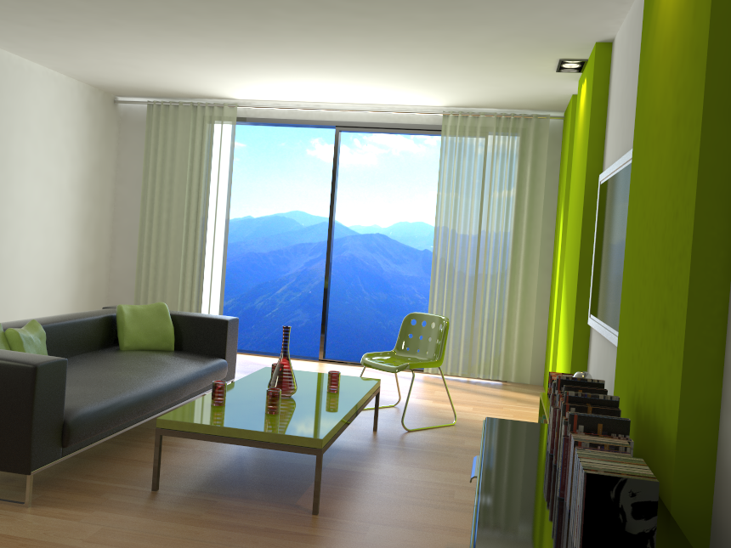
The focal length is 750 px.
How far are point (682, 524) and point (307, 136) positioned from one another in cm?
1235

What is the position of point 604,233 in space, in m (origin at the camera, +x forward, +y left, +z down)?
(4.28, -1.35, -0.23)

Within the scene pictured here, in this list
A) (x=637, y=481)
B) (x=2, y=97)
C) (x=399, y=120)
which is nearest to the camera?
(x=637, y=481)

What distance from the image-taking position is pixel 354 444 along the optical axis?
4.68 metres

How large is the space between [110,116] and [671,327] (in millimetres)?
6983

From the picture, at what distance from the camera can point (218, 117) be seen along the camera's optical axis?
777 cm

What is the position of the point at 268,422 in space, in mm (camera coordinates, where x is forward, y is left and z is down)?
(3637, 469, 716)

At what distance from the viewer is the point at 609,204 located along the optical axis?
4191 millimetres

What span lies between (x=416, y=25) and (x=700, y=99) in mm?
2948

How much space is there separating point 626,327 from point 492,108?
15.4ft

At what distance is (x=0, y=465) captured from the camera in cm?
324

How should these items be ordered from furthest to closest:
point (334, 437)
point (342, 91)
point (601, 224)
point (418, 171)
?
point (418, 171), point (342, 91), point (601, 224), point (334, 437)

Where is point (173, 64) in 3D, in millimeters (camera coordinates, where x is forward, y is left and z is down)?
(6251, 1610, -1763)

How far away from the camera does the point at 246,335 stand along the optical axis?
45.2 feet

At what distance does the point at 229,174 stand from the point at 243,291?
6.15 meters

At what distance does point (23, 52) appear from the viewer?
6.18 m

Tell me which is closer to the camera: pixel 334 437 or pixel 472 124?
pixel 334 437

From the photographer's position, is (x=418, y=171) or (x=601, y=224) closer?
(x=601, y=224)

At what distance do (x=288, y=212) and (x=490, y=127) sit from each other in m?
7.06

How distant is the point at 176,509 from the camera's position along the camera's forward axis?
3.36 m

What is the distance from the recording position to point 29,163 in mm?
6613

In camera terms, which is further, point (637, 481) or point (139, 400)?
point (139, 400)

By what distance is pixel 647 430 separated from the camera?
242cm
